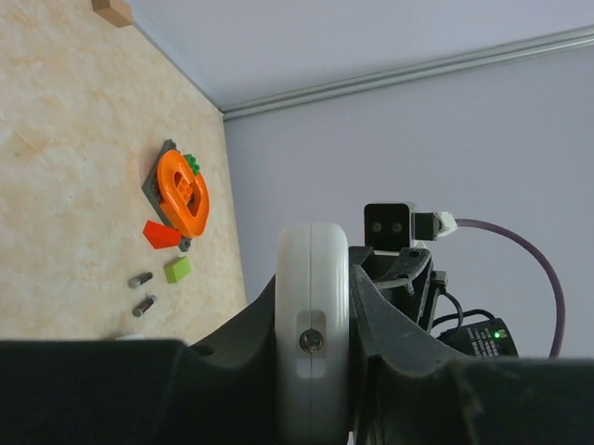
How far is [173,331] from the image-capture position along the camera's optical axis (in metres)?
0.570

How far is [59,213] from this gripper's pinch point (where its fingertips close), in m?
0.353

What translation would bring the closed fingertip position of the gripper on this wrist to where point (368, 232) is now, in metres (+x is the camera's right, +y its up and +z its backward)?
(0.053, 0.011, -0.194)

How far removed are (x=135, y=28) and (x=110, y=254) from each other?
0.362 metres

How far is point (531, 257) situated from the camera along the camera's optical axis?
824mm

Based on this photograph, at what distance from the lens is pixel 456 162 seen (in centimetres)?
88.4

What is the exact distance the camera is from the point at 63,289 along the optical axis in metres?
0.393

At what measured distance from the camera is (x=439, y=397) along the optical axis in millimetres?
44

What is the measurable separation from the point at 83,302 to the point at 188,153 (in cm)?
31.8

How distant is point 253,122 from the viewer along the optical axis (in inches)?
39.22

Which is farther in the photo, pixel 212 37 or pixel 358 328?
pixel 212 37

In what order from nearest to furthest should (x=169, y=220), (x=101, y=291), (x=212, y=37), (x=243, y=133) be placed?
(x=101, y=291)
(x=169, y=220)
(x=212, y=37)
(x=243, y=133)

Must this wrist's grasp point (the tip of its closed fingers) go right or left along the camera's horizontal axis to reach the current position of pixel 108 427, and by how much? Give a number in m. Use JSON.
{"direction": "left", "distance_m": 0.023}

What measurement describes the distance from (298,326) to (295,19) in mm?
715

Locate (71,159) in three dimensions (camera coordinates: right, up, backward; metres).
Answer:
(-0.236, 0.066, -0.434)

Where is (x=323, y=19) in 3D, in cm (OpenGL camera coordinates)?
(4.8, 36.0, -70.6)

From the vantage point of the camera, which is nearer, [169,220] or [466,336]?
[466,336]

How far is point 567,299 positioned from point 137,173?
0.853m

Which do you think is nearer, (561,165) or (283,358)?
(283,358)

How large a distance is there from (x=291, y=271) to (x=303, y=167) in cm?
87.7

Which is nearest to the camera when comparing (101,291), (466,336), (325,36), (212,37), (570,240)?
(466,336)

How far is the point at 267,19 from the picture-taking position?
685 millimetres

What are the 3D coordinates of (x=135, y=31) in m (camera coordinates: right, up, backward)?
(-0.243, 0.288, -0.615)

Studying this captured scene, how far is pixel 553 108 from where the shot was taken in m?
0.855

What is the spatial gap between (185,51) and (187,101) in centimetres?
8.7

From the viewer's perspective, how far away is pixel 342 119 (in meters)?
0.951

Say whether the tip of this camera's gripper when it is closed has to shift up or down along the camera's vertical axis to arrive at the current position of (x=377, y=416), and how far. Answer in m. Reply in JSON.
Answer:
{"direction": "down", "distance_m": 0.019}
